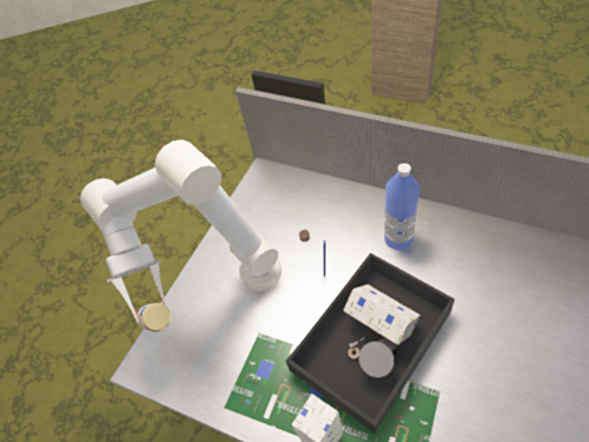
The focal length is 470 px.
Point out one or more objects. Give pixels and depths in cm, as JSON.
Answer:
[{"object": "coaster", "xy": [376, 360], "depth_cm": 114.2}, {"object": "can", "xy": [154, 317], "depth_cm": 113.0}, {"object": "box", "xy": [382, 314], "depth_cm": 116.1}]

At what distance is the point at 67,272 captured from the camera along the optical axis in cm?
226.3

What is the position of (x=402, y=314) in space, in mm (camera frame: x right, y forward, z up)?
(270, 1166, -233)

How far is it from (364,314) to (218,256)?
514mm

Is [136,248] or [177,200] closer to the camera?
[136,248]

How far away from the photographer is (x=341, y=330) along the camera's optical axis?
126.1 centimetres

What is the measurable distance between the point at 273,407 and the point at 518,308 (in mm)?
693

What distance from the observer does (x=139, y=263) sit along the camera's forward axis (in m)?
1.178

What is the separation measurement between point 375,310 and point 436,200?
0.488m

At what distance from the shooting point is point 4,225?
2499 mm

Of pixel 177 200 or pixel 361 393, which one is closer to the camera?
pixel 361 393

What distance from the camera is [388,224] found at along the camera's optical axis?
132.4cm

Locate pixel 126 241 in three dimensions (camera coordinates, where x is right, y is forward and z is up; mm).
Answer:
(-404, 1160, -49)

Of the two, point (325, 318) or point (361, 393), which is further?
point (325, 318)

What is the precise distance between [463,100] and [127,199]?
2.145 m

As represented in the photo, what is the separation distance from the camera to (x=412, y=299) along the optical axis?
1.286 metres

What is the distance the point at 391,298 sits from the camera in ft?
4.254

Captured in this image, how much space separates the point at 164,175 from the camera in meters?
0.968
